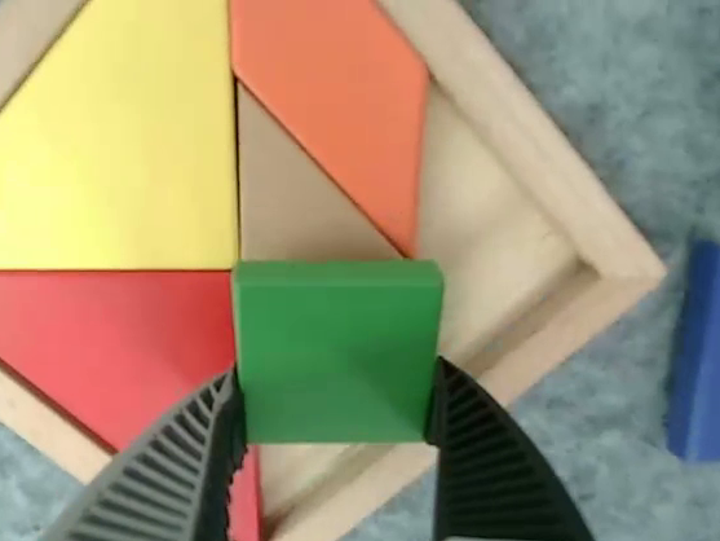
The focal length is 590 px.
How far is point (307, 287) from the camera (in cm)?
10.0
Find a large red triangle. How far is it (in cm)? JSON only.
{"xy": [83, 335], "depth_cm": 12.0}
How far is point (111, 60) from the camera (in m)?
0.101
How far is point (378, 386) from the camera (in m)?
0.109
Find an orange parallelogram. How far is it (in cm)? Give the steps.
Location: (327, 102)
Opposite edges: (302, 147), (410, 45)
Size in the image = √((410 - 302)² + (147 - 45)²) = 149 px
True size ≈ 2.5 cm
Distance from the camera = focal length × true size / size in the image = 590 × 2.5 / 149 = 9.9 cm
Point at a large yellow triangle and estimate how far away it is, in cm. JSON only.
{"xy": [107, 157], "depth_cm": 10.7}
